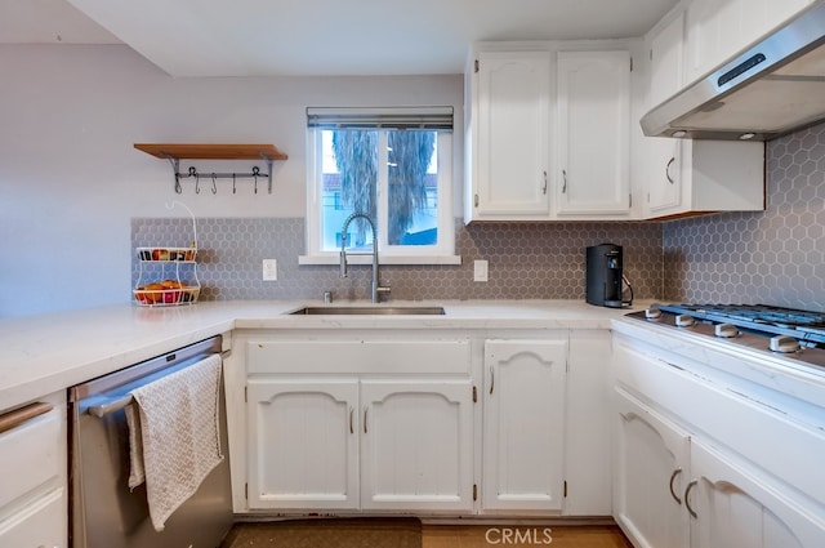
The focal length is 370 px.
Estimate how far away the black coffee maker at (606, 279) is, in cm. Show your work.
Endpoints: (609, 243), (609, 308)
Physical span: about 30.4 cm
Span in the image = 308 - 243 = 65 px
Distance = focal length * physical span / span in the image = 370 * 30.4 / 65 = 173.0 cm
